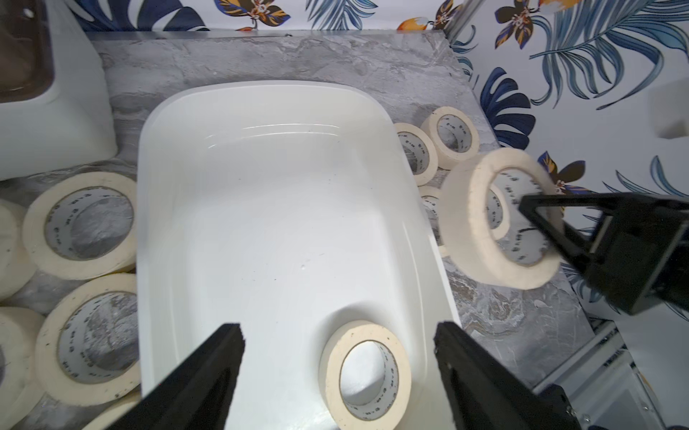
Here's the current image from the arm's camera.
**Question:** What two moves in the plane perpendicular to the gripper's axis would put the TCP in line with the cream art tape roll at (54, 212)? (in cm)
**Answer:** The gripper should go 31.8 cm left and 4.4 cm down.

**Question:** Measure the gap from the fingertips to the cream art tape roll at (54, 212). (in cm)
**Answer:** 36.4 cm away.

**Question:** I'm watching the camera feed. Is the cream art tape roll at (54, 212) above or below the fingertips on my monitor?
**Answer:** In the picture, the cream art tape roll at (54, 212) is above the fingertips.

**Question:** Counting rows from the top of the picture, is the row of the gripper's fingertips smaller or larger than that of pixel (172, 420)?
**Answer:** The row number is smaller for the gripper's fingertips.

